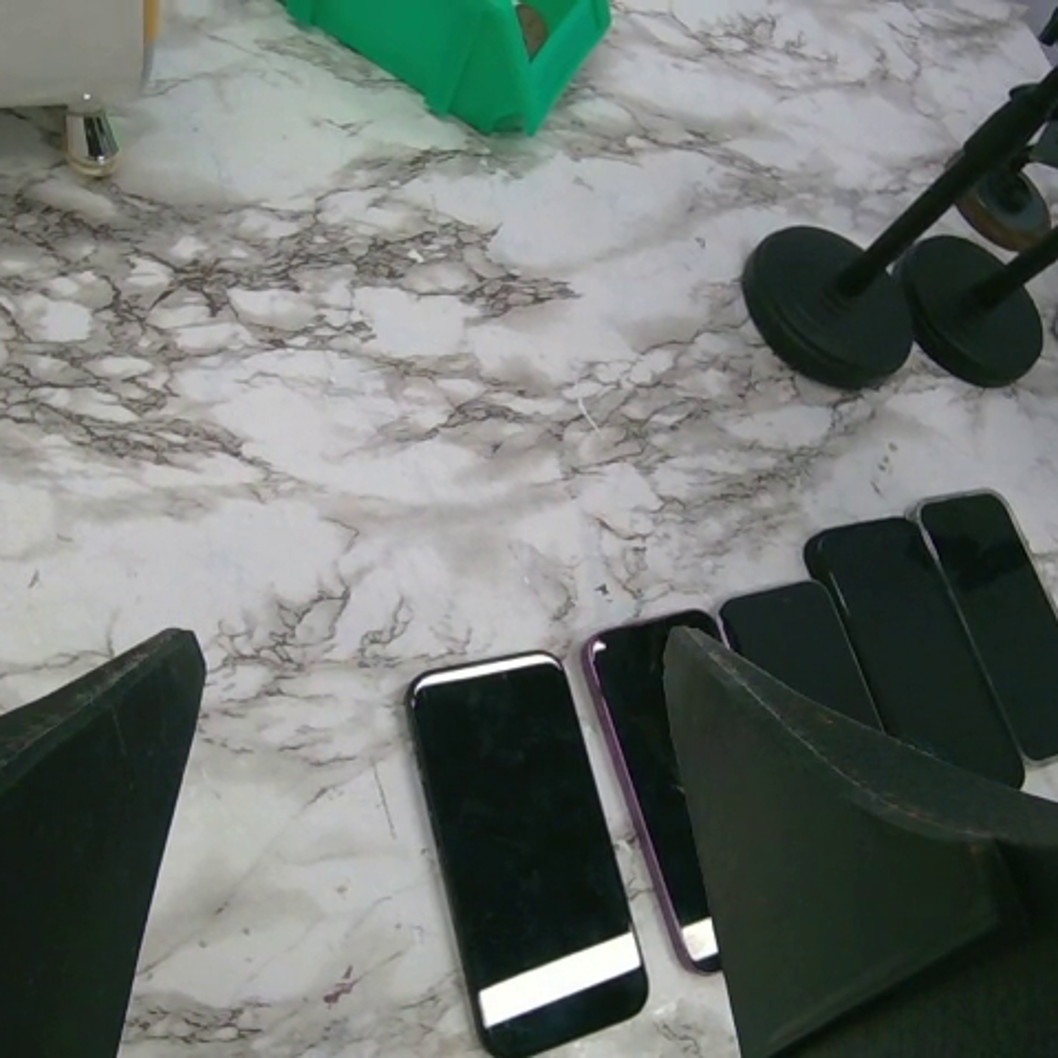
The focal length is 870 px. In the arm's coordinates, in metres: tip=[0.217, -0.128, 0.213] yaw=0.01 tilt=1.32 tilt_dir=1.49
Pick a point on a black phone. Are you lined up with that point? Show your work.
Black phone: pixel (933, 695)
Going straight down, the gripper lands at: (286, 805)
Error right in the image ≈ 0.314 m
Error up in the image ≈ 0.063 m
Image right, in the arm's axes = (cos(yaw), sin(yaw)) = (cos(0.01), sin(0.01)) = (1.000, 0.010)
Image up, in the arm's axes = (-sin(yaw), cos(yaw)) = (-0.010, 1.000)
Move = error right * image right + error up * image up = 0.314 * (1.000, 0.010) + 0.063 * (-0.010, 1.000) = (0.313, 0.066) m
Target = tip + move = (0.217, -0.128) + (0.313, 0.066) = (0.530, -0.062) m
Distance to move = sqrt(0.313^2 + 0.066^2) = 0.320 m
Lined up (within 0.02 m)? 0.320 >= 0.02, so no
